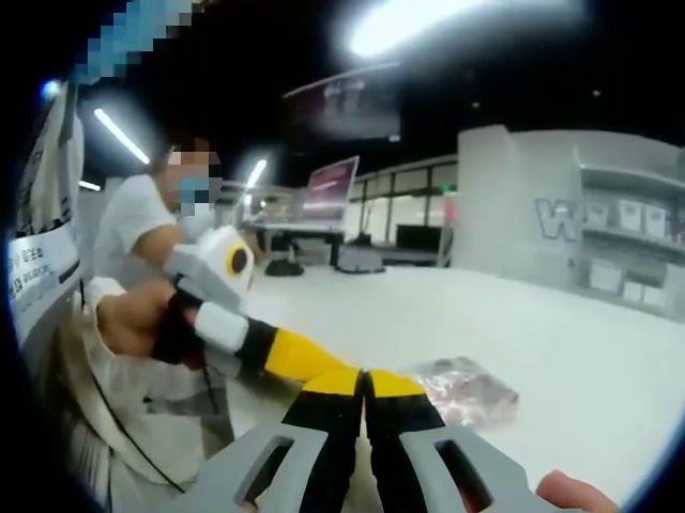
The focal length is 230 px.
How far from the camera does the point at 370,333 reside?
0.270 m

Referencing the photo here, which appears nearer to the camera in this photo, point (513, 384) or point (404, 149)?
point (513, 384)

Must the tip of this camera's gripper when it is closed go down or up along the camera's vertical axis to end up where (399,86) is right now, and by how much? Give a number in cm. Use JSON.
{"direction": "up", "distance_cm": 69.0}

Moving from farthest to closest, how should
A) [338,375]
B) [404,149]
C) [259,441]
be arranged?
[404,149], [338,375], [259,441]

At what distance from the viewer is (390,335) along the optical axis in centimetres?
27.1

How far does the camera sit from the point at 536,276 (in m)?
2.532

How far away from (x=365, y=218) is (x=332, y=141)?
483.3 centimetres

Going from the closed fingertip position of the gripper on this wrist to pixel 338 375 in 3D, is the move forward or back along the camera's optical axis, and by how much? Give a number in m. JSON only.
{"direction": "back", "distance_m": 0.030}

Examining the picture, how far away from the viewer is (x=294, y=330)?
250 mm

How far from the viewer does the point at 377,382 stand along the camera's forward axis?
0.093 metres

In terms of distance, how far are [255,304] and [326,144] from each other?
0.686 metres

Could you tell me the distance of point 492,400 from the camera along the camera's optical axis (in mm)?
135

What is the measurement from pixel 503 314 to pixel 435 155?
14.839 ft

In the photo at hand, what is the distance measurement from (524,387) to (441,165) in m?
4.663

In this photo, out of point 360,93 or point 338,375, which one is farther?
point 360,93

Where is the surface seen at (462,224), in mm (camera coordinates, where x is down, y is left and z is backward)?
(-665, -1779, -3496)

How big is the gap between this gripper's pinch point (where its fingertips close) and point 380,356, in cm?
9.7

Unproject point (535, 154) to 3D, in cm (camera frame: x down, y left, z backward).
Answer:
(-170.8, -276.6, -238.8)

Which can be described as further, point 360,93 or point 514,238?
point 514,238

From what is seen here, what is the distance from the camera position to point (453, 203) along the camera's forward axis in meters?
3.616

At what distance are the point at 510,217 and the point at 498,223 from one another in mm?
229

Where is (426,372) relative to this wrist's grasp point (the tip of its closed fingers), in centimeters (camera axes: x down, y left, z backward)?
(4.5, -5.3, -6.0)

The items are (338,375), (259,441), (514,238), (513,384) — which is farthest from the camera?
(514,238)

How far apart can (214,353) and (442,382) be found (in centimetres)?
18.1

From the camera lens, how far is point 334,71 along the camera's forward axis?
2009mm

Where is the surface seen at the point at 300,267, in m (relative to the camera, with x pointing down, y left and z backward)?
(0.009, 0.147, -0.575)

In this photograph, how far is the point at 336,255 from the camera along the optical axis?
94.5 centimetres
